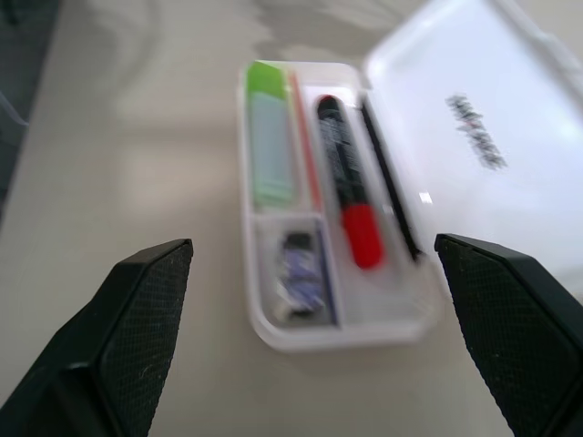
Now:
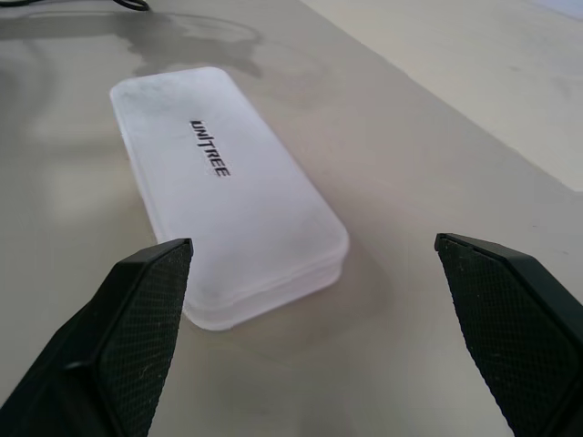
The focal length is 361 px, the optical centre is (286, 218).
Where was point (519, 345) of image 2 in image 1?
on the gripper
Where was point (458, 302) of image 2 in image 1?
on the gripper
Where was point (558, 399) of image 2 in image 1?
on the gripper
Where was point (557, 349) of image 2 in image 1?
on the gripper
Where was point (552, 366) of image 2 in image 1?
on the gripper
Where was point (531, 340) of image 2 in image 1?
on the gripper
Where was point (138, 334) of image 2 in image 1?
on the gripper
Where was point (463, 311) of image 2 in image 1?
on the gripper
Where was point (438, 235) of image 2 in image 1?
on the gripper
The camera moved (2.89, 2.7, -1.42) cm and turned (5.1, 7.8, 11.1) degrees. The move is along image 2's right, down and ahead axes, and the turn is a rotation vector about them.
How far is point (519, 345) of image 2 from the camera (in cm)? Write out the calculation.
Match in image 1: it moves with the camera, so can't triangulate
Estimated depth ≈ 6.7 cm
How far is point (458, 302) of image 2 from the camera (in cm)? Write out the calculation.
Match in image 1: it moves with the camera, so can't triangulate
Estimated depth ≈ 9.0 cm
